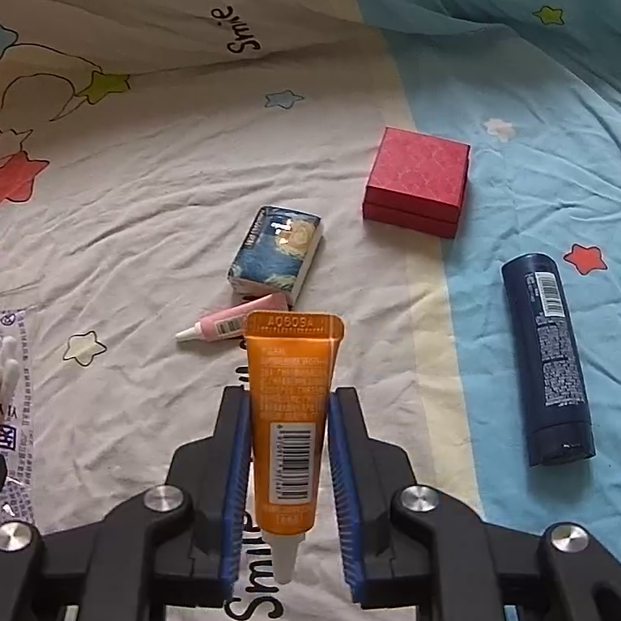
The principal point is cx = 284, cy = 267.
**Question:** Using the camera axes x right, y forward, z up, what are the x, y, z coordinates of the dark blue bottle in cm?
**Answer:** (15.3, 24.2, -8.0)

